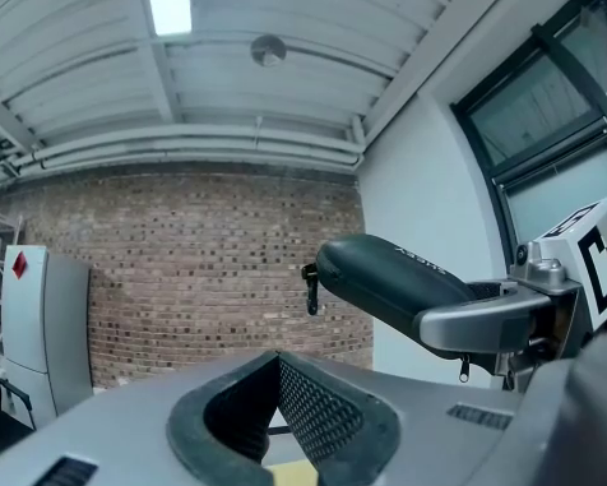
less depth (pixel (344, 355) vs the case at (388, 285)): the case at (388, 285)
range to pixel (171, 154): 1.4 m
